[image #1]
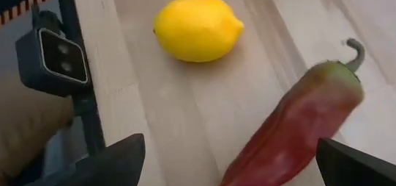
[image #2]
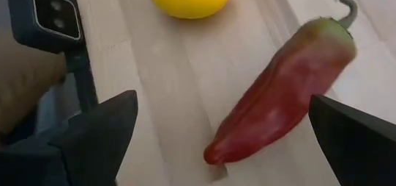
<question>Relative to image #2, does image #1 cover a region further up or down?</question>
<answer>up</answer>
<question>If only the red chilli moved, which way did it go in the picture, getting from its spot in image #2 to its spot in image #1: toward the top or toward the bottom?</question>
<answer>toward the bottom</answer>
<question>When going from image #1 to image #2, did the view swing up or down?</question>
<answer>down</answer>
